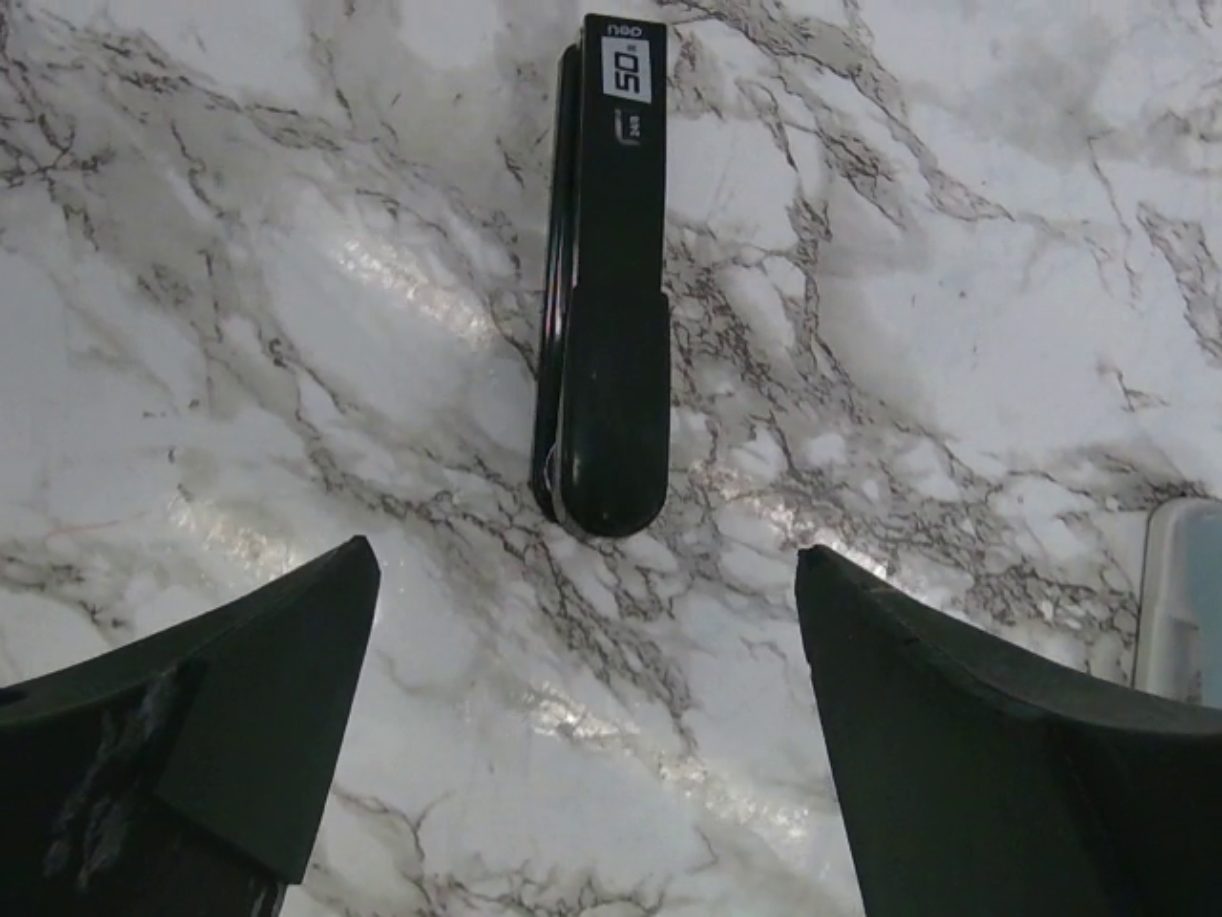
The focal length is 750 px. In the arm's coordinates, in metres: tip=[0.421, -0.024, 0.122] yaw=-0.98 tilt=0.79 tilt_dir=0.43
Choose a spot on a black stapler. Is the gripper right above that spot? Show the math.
Black stapler: at (600, 453)
Where the gripper would land: (564, 526)
Error right in the image ~ 0.009 m
Error up in the image ~ 0.019 m
Image right, in the arm's axes = (cos(yaw), sin(yaw)) = (cos(-0.98), sin(-0.98)) = (0.557, -0.830)
Image up, in the arm's axes = (-sin(yaw), cos(yaw)) = (0.830, 0.557)
Move = error right * image right + error up * image up = 0.009 * (0.557, -0.830) + 0.019 * (0.830, 0.557) = (0.021, 0.003) m
Goal = tip + move = (0.421, -0.024) + (0.021, 0.003) = (0.442, -0.021) m
Distance to move = sqrt(0.021**2 + 0.003**2) = 0.021 m
Lined up (within 0.02 m)? 0.021 >= 0.02, so no
